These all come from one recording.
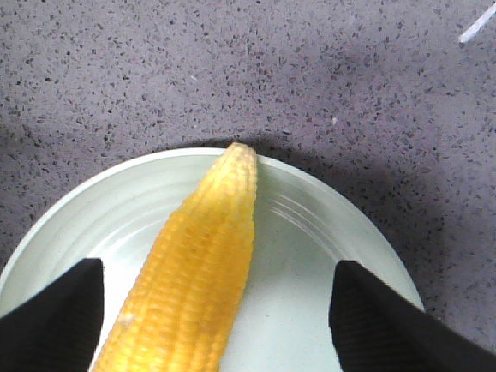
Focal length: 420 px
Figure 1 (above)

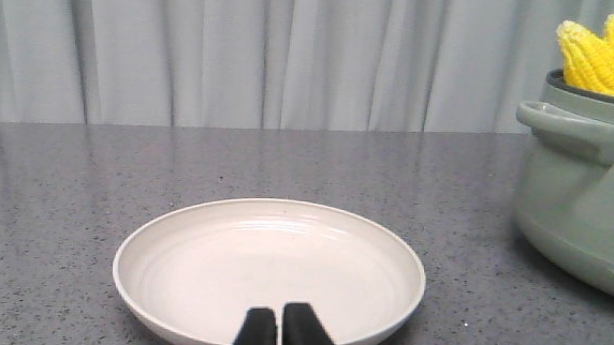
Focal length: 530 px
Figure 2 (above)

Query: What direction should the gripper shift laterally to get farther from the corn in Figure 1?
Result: Right.
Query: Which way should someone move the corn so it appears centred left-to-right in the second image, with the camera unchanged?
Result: Left.
